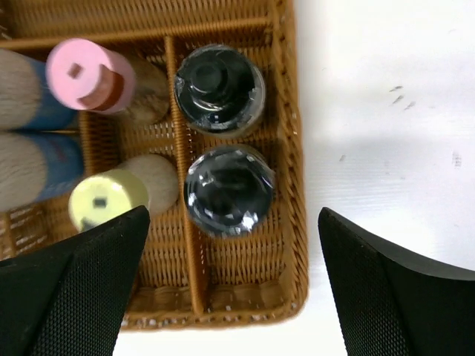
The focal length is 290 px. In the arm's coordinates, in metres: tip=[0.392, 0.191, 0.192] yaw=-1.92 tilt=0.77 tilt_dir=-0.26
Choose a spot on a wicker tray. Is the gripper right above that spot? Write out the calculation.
Wicker tray: at (296, 245)
Going straight down, the gripper lands at: (241, 197)
Offset right in the picture ≈ 0.042 m
Offset up in the picture ≈ -0.055 m
Picture right, in the arm's axes = (cos(yaw), sin(yaw)) = (cos(-1.92), sin(-1.92)) = (-0.342, -0.940)
Picture up, in the arm's axes = (-sin(yaw), cos(yaw)) = (0.940, -0.342)
Move = offset right × picture right + offset up × picture up = 0.042 × (-0.342, -0.940) + (-0.055) × (0.940, -0.342) = (-0.066, -0.021) m
New position = tip + move = (0.392, 0.191) + (-0.066, -0.021) = (0.326, 0.170) m
Distance to move = √((-0.066)² + (-0.021)²) = 0.069 m
Lined up (within 0.02 m)? 0.069 ≥ 0.02, so no
